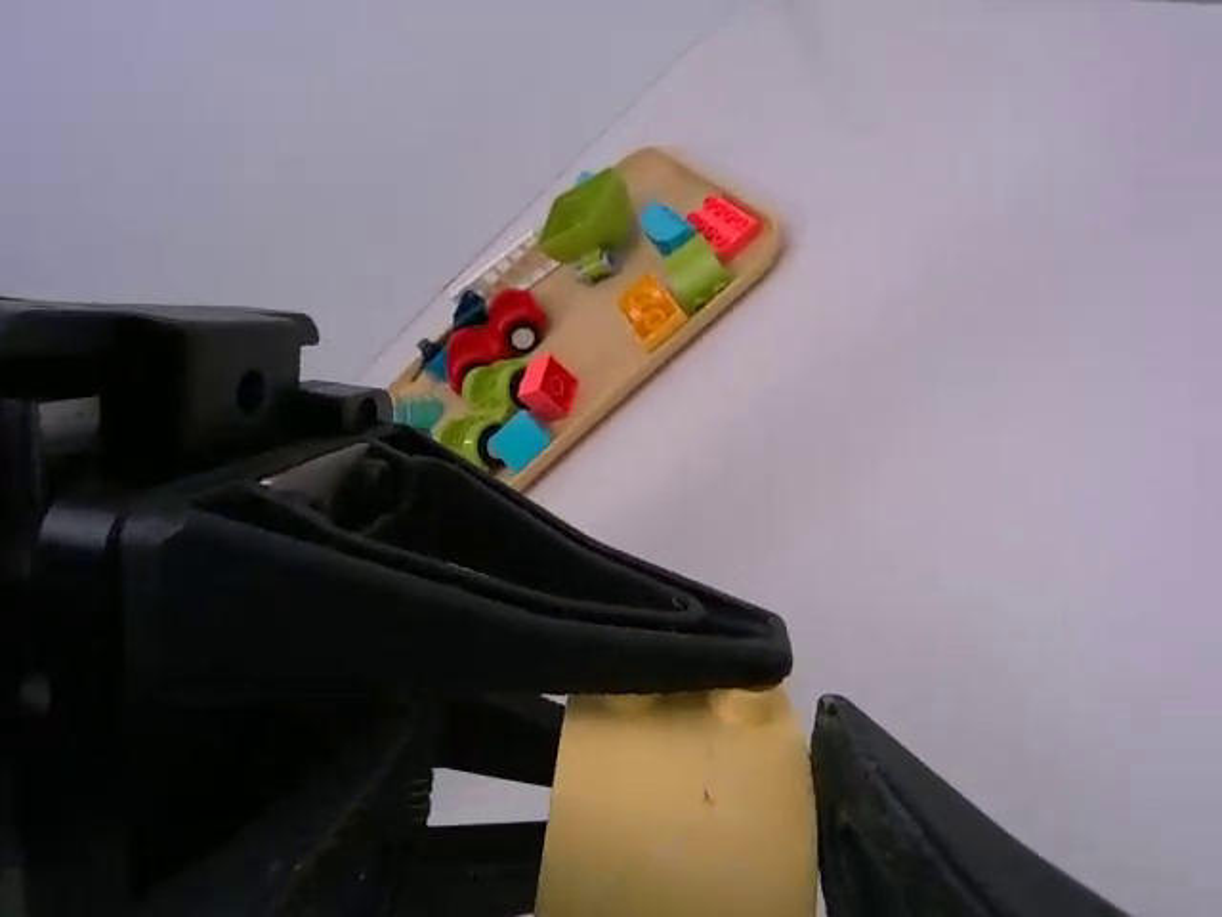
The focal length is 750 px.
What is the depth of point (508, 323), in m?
0.574
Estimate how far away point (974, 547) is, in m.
0.283
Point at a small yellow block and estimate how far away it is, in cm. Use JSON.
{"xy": [652, 310], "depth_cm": 47.1}
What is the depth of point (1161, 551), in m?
0.244
